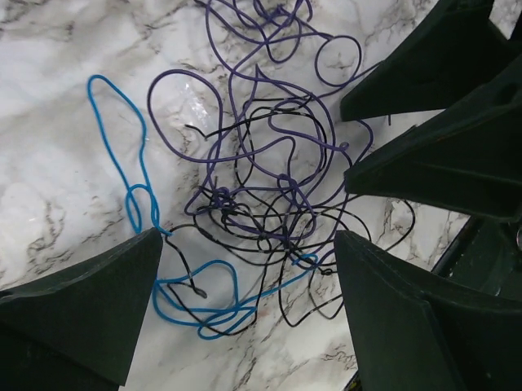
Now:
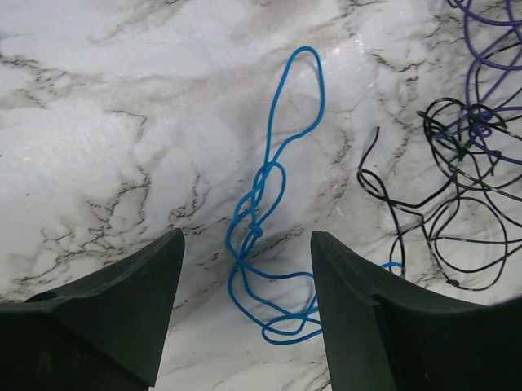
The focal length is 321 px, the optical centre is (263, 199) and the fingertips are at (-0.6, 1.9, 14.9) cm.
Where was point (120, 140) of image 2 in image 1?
out of view
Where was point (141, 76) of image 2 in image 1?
out of view
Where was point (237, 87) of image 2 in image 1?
[64, 114]
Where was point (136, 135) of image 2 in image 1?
out of view
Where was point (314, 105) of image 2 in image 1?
[143, 115]
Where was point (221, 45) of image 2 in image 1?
[34, 81]
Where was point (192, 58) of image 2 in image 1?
[7, 97]
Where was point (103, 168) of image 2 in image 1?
out of view
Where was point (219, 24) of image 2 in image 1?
[26, 63]
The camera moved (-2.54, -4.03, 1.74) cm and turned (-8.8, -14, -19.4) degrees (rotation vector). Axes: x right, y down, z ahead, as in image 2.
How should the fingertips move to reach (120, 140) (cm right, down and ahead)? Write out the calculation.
Match in image 1: out of view, so can't triangulate
Depth ≈ 14.5 cm
Right of the camera = (x − centre x) × depth ÷ focal length = (120 − 263) × 14.5 ÷ 321 = -6.5 cm
Down from the camera = (y − centre y) × depth ÷ focal length = (140 − 199) × 14.5 ÷ 321 = -2.7 cm
From the fingertips = (right, down, depth) − fingertips = (-6.5, -2.7, 14.5) − (-0.6, 1.9, 14.9) = (-5.9, -4.6, -0.4) cm
Between the fingers? no
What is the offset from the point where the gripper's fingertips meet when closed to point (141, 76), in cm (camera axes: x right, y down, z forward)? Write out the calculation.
Match in image 1: out of view, so can't triangulate
Depth ≈ 14.2 cm
Right of the camera = (x − centre x) × depth ÷ focal length = (141 − 263) × 14.2 ÷ 321 = -5.4 cm
Down from the camera = (y − centre y) × depth ÷ focal length = (76 − 199) × 14.2 ÷ 321 = -5.4 cm
From the fingertips = (right, down, depth) − fingertips = (-5.4, -5.4, 14.2) − (-0.6, 1.9, 14.9) = (-4.8, -7.3, -0.7) cm
Between the fingers? no
